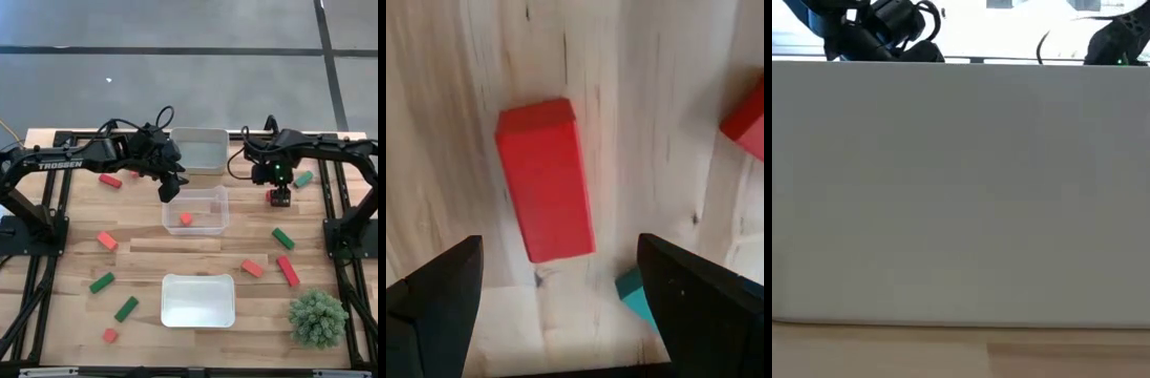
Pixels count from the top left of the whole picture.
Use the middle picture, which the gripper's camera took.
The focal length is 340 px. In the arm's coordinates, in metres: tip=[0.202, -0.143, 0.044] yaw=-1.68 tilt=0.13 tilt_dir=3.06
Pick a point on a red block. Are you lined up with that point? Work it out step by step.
Red block: pixel (545, 180)
Going straight down, the gripper lands at: (558, 203)
Error right in the picture ≈ -0.005 m
Error up in the picture ≈ 0.010 m
Picture right, in the arm's axes = (cos(yaw), sin(yaw)) = (cos(-1.68), sin(-1.68)) = (-0.109, -0.994)
Picture up, in the arm's axes = (-sin(yaw), cos(yaw)) = (0.994, -0.109)
Move = error right × picture right + error up × picture up = -0.005 × (-0.109, -0.994) + 0.010 × (0.994, -0.109) = (0.010, 0.004) m
Target = tip + move = (0.202, -0.143) + (0.010, 0.004) = (0.212, -0.139) m
Length of the move = √(0.010² + 0.004²) = 0.011 m
Lined up (within 0.02 m)? 0.011 < 0.02, so yes
